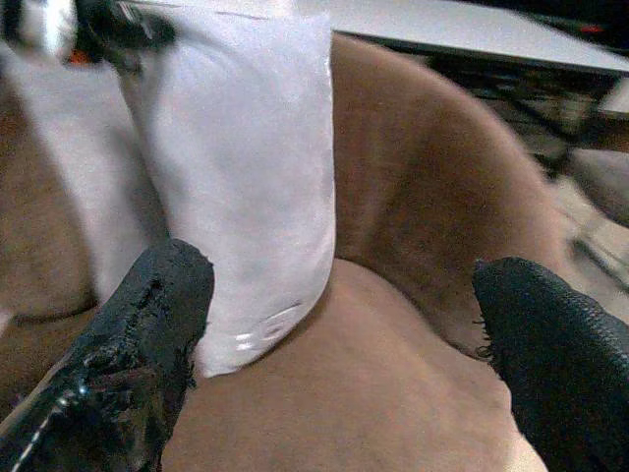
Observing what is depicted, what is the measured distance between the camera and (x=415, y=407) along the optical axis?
530 mm

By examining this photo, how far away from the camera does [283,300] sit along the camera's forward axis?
506mm

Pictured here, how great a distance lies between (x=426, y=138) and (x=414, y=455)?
0.47m

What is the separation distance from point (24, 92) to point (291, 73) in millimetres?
271

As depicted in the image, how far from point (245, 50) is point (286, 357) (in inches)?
14.98

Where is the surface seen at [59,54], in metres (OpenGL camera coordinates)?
(-0.179, 0.125, -0.280)

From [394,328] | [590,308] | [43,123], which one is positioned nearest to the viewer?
[590,308]

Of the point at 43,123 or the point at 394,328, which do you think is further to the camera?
the point at 394,328

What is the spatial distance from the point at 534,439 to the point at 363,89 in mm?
653

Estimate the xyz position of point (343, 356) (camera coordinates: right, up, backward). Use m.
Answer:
(0.040, -0.174, -0.564)

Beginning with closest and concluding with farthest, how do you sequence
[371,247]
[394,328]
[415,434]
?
[415,434]
[394,328]
[371,247]

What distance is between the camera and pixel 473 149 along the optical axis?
2.054ft

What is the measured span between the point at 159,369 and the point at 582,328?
0.238 feet

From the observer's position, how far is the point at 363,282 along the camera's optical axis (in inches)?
27.86

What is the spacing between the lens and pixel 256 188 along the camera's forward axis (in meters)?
0.44

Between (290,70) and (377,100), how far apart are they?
0.29 meters

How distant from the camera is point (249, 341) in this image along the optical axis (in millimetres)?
505

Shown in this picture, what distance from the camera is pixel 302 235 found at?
1.616 feet

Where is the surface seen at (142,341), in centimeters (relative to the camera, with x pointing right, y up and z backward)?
(-2.8, -1.8, -6.5)

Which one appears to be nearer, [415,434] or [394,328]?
[415,434]

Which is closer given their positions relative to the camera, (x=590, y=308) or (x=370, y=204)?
(x=590, y=308)

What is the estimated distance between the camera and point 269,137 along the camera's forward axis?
42.6cm

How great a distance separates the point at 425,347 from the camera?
0.62 meters
